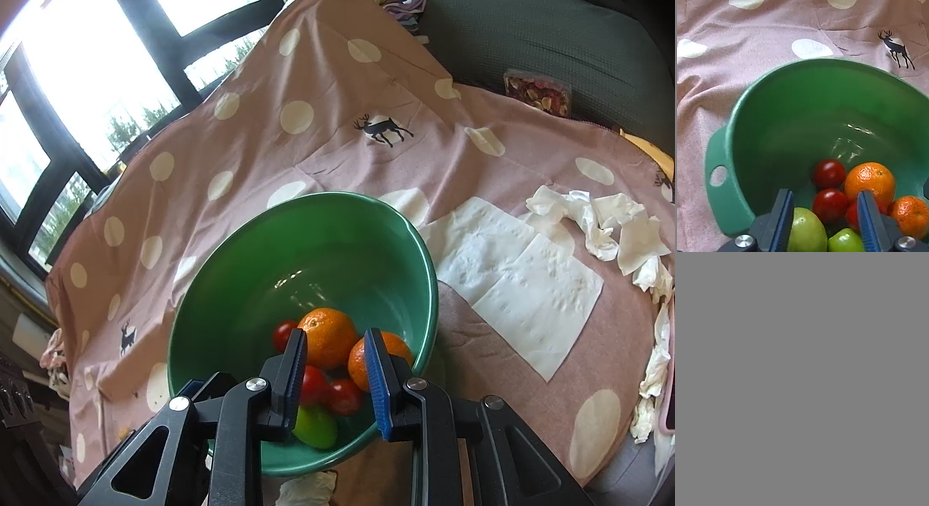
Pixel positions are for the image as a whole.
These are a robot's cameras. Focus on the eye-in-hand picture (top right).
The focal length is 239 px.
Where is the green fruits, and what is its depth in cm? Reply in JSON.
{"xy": [806, 237], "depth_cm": 15.4}
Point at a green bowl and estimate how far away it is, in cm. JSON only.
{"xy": [735, 132], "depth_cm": 14.0}
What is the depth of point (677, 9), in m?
0.313
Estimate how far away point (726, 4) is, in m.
0.360
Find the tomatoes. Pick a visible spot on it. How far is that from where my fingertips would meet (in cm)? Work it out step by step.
Where the fingertips would meet: pixel (828, 199), depth ≈ 13.1 cm
Tomatoes: pixel (828, 173), depth ≈ 20.7 cm
Ahead = object depth - fingertip depth = 20.7 - 13.1 = 7.6 cm
Right of the fingertips ≈ 0.0 cm
Down from the fingertips ≈ -0.4 cm
Distance = √(ahead² + right² + down²) = √(7.6² + 0.0² + (-0.4)²) = 7.6 cm
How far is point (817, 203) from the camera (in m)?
0.188
